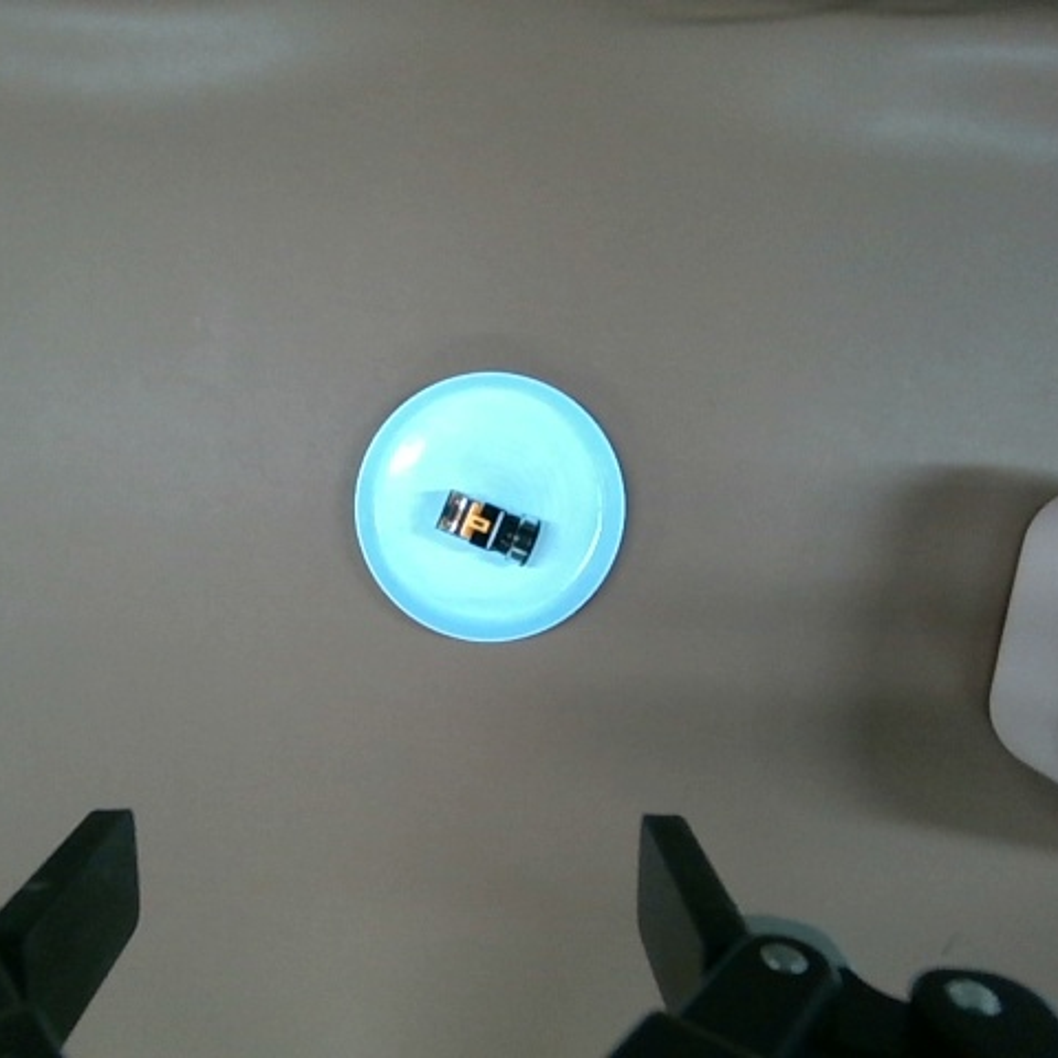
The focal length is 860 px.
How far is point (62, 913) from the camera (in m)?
0.122
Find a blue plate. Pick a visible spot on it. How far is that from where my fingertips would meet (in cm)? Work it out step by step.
Where the fingertips would meet: pixel (387, 861), depth ≈ 16.4 cm
Blue plate: pixel (505, 439), depth ≈ 60.0 cm
Forward = object depth − fingertip depth = 60.0 − 16.4 = 43.6 cm
Right of the fingertips ≈ 5.6 cm
Down from the fingertips ≈ -13.1 cm
Distance = √(forward² + right² + down²) = √(43.6² + 5.6² + (-13.1)²) = 45.9 cm
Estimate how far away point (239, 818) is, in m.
0.627
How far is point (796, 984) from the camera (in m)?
0.099
